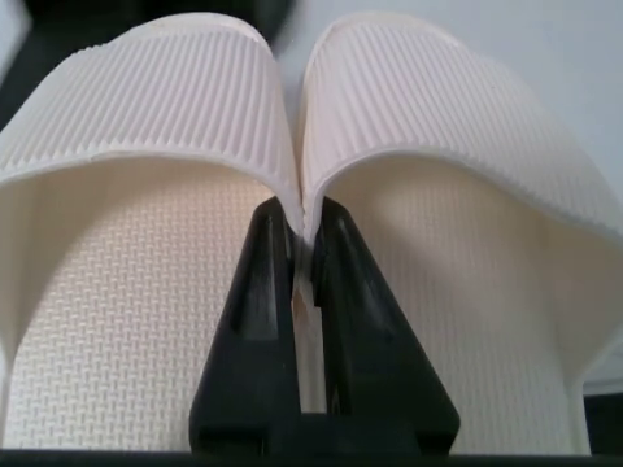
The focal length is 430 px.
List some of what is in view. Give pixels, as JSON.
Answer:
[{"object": "white slippers", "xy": [117, 323]}]

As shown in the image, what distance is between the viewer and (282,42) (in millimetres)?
294

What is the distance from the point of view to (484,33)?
27.1 cm

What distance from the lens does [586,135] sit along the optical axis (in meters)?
0.287

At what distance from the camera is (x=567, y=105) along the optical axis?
29.9 cm
